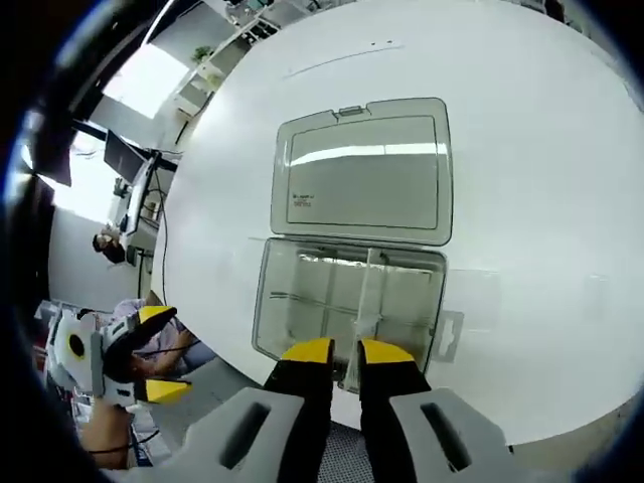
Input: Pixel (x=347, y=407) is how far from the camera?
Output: It's 17.6 cm away.
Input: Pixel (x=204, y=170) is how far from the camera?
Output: It's 41.9 cm away.
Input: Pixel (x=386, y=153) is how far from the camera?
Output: It's 15.8 cm away.
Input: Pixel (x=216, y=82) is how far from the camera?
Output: It's 235.5 cm away.
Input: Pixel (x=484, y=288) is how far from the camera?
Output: It's 15.0 cm away.
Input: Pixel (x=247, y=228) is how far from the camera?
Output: It's 29.1 cm away.
